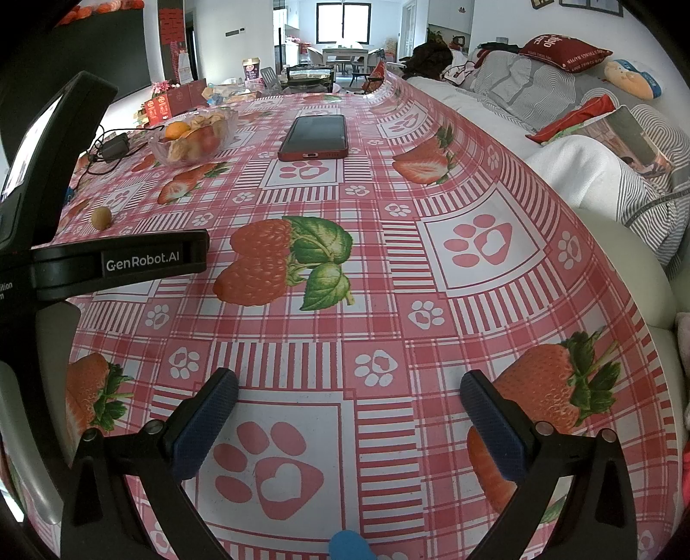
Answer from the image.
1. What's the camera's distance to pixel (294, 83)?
Its depth is about 66.7 cm.
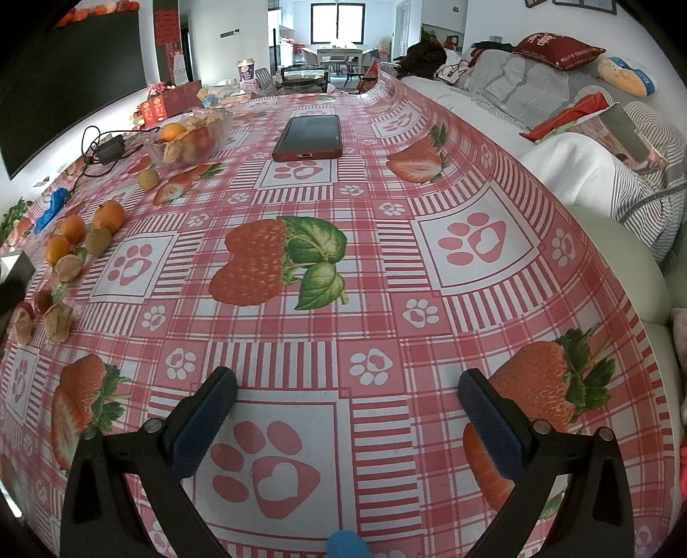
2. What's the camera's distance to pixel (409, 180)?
Its depth is about 21.7 cm.
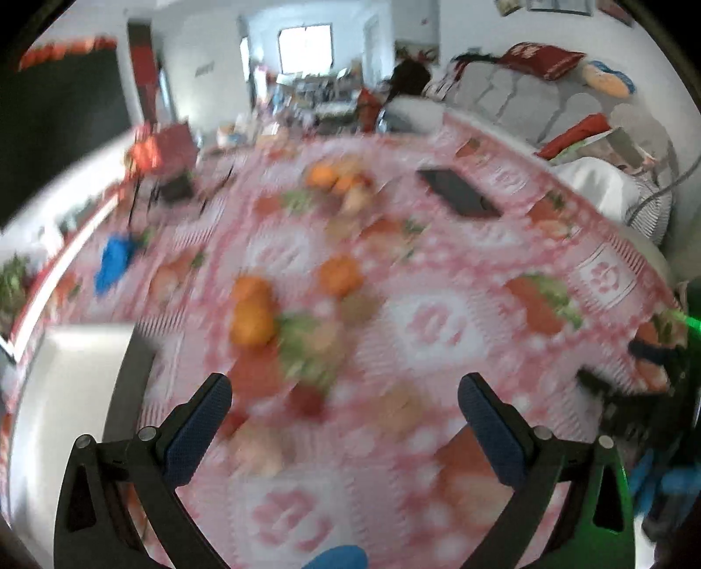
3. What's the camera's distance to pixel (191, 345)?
Its depth is about 20.3 cm.
